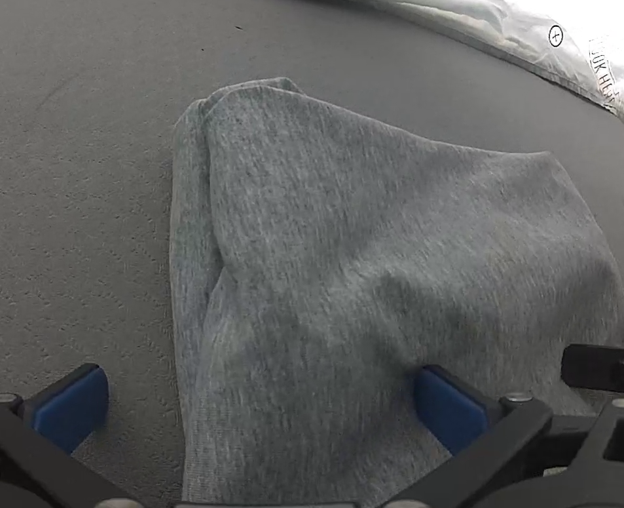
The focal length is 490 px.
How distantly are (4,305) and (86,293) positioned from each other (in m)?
0.030

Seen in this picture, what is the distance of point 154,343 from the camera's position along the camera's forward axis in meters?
0.160

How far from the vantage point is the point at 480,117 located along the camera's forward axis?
0.367 meters

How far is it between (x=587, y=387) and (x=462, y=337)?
0.071m

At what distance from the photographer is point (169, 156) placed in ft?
0.687

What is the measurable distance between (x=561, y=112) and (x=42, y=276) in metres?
0.519

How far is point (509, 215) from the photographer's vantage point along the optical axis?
0.196 meters

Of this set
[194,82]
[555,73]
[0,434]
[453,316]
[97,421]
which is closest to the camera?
[0,434]

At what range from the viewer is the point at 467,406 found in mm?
113

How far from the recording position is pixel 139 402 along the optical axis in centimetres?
14.7

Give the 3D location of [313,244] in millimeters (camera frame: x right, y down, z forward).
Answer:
(1, -3, 149)

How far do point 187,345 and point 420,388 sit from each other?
74 millimetres

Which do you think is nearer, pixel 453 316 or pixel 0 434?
pixel 0 434

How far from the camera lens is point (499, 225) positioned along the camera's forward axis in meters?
0.188

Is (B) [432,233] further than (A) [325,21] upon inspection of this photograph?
No

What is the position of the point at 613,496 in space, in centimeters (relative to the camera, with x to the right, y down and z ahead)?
(4.7, 3.6, 5.8)

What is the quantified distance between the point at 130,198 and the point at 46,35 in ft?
0.409

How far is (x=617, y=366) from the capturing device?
162mm

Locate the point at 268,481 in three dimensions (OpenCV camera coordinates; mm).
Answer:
(-11, 62, 124)

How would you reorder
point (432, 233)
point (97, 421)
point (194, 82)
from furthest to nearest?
point (194, 82) → point (432, 233) → point (97, 421)

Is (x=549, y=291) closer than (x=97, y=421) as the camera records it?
No

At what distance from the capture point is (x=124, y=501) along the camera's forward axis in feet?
0.199

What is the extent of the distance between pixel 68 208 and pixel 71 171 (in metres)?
0.020
